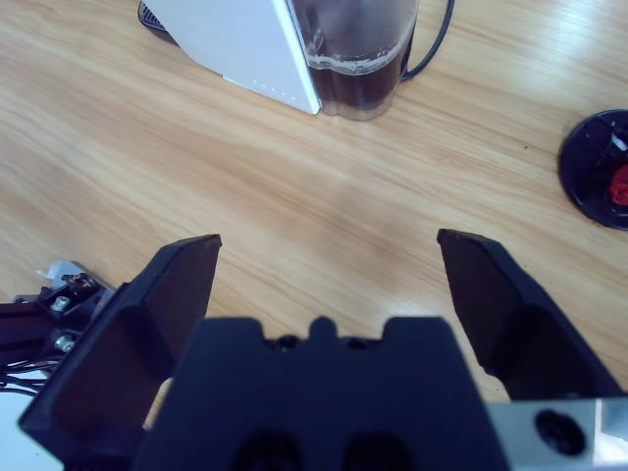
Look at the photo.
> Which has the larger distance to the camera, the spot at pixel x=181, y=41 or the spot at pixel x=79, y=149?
the spot at pixel x=79, y=149
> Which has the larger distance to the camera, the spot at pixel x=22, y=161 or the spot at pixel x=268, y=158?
the spot at pixel x=22, y=161
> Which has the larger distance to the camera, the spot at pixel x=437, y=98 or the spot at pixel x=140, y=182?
the spot at pixel x=140, y=182
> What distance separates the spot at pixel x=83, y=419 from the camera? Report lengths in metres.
0.061 meters
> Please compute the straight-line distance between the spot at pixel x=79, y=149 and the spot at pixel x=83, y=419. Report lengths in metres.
0.421 meters
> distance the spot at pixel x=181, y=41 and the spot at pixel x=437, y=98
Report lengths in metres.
0.272 meters
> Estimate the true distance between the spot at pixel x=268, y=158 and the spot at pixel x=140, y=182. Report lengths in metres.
0.156 meters
